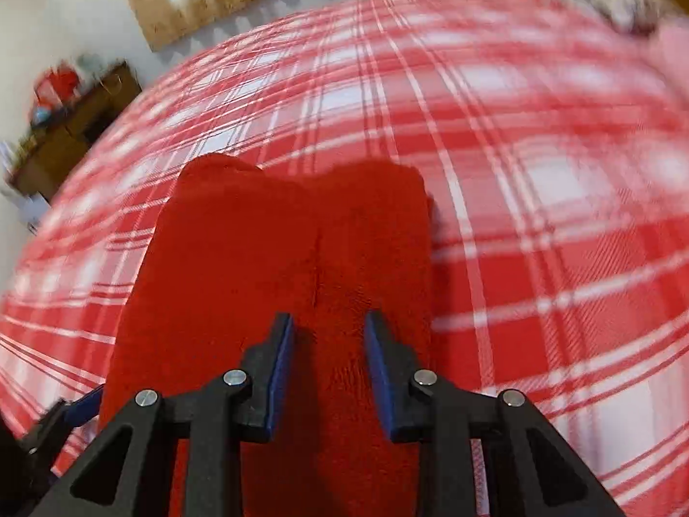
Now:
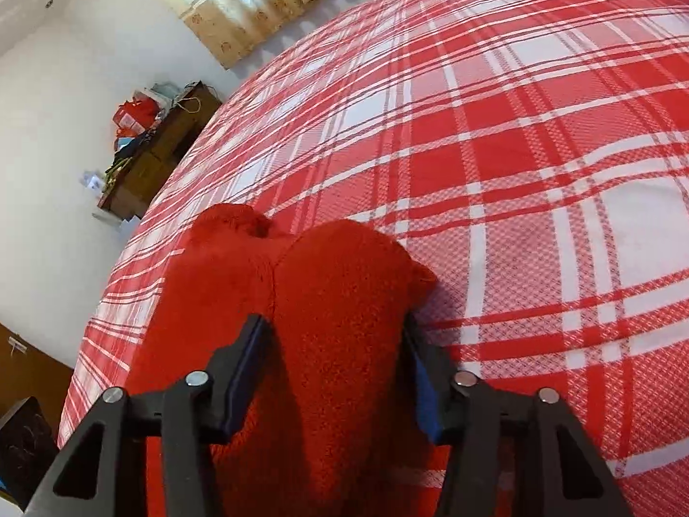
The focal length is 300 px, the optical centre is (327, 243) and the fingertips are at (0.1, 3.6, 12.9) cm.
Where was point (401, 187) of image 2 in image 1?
[390, 150]
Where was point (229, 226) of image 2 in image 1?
[232, 169]
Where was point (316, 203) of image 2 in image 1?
[313, 159]
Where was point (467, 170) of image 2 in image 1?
[437, 144]
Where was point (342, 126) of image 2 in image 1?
[322, 107]
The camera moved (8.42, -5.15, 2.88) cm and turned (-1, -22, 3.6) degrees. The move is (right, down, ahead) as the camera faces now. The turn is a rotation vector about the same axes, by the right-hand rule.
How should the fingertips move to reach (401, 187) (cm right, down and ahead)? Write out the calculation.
Same point in image 1: (390, 150)
Lens distortion: small
Without the rotation = (390, 150) rotated by (1, 22, -3.6) degrees = (521, 119)
Parallax in x = 521 - 401 = 120 px
Pixels from centre = 521 - 327 = 194 px
Depth = (focal length * move right - pixels from centre * move ahead) / parallax = (300 * 8.42 - 194 * 2.88) / 120 = (2526 - 558.72) / 120 = 1967.28 / 120 = 16.4 cm
Right of the camera ~ 4.2 cm
Down from the camera ~ -3.2 cm
From the fingertips = (right, down, depth) - fingertips = (4.2, -3.2, 16.4) - (0.1, 3.6, 12.9) = (4.1, -6.8, 3.5) cm
Is that point where the fingertips would close? no
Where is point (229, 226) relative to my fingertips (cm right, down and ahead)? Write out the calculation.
Same point in image 1: (232, 169)
Lens distortion: small
Without the rotation = (232, 169) rotated by (1, 22, -3.6) degrees = (346, 169)
Parallax in x = 346 - 229 = 117 px
Pixels from centre = 346 - 327 = 19 px
Depth = (focal length * move right - pixels from centre * move ahead) / parallax = (300 * 8.42 - 19 * 2.88) / 117 = (2526 - 54.72) / 117 = 2471.28 / 117 = 21.1 cm
Right of the camera ~ -7.2 cm
Down from the camera ~ -1.3 cm
From the fingertips = (right, down, depth) - fingertips = (-7.2, -1.3, 21.1) - (0.1, 3.6, 12.9) = (-7.3, -4.9, 8.2) cm
Is that point where the fingertips would close? no
